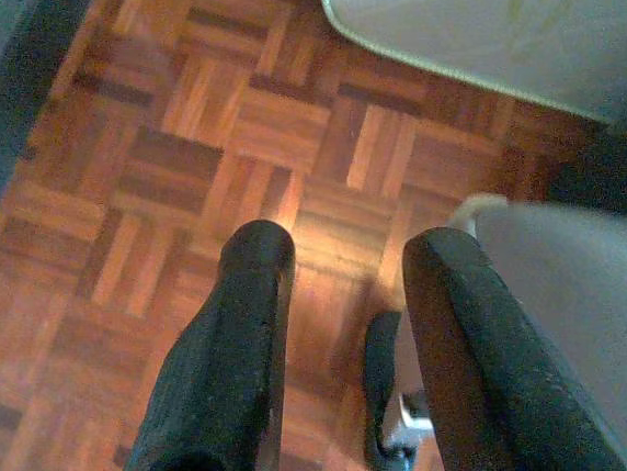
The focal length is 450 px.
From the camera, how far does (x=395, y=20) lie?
556 mm

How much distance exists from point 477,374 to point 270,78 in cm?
63.5

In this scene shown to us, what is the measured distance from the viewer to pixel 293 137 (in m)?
0.629

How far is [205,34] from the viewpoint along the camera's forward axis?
655 mm

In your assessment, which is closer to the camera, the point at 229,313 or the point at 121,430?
the point at 229,313

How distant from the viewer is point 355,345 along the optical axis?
58.5 centimetres

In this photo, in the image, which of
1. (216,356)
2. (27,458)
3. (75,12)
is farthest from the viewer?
(75,12)

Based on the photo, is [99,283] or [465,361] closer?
[465,361]

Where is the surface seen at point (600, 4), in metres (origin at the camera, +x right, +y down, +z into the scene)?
(0.290, -0.234, 0.439)

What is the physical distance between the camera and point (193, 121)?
633 mm

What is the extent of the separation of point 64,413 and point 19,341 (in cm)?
11.1

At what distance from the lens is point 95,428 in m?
0.563

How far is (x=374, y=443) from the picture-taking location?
1.776 ft

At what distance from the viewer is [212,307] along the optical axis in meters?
0.070

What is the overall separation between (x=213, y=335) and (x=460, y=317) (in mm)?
38

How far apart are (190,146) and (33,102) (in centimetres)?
22.5

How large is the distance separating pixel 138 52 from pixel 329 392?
55.5 centimetres

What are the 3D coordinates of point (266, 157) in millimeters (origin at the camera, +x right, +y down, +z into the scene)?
(-66, -109, 624)

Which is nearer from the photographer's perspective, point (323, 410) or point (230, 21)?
point (323, 410)

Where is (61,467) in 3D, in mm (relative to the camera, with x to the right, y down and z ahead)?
(-312, 286, 555)

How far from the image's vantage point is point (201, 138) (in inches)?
24.75

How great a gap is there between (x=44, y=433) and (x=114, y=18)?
58.4 cm

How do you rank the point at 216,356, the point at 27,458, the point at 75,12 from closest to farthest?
the point at 216,356 → the point at 27,458 → the point at 75,12
